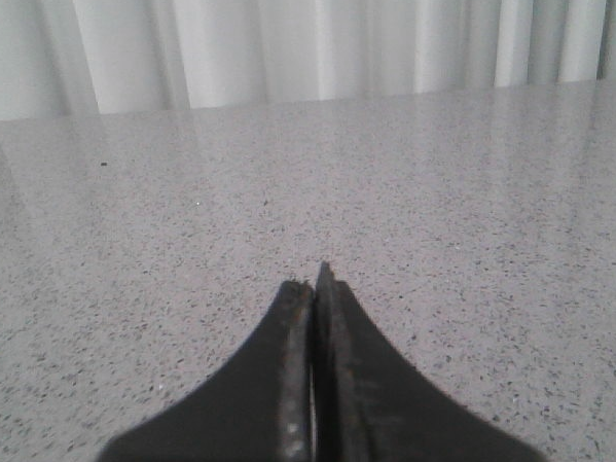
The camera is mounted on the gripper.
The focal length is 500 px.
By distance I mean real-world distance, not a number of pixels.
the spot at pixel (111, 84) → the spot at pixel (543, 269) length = 60.7 cm
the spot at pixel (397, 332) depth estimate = 25.2 cm
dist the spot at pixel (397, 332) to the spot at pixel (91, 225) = 25.9 cm
